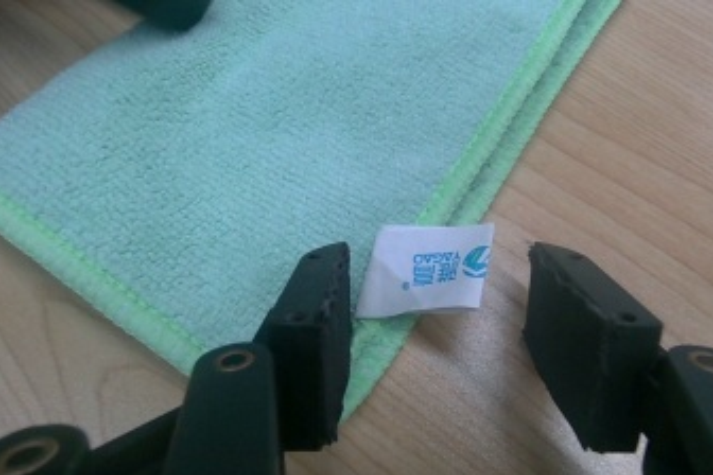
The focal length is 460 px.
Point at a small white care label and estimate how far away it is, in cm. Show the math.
Pixel: (427, 270)
Edges: (366, 271), (487, 271)
Span in the image = 487 - 366 = 121 px
Actual span: about 2.5 cm
Distance from the camera = focal length * actual span / span in the image = 460 * 2.5 / 121 = 9.5 cm
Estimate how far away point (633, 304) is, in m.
0.070
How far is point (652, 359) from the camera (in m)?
0.067
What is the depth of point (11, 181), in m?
0.110
